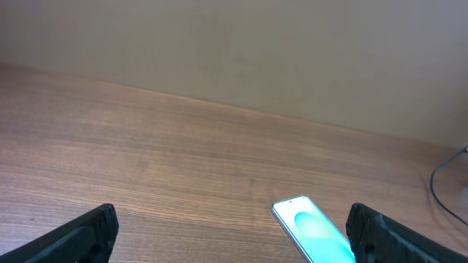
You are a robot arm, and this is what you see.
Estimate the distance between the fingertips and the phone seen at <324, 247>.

About 9.9 inches straight-line.

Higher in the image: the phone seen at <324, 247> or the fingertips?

In the image, the fingertips appear higher than the phone seen at <324, 247>.

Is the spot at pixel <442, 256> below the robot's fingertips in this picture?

Yes.

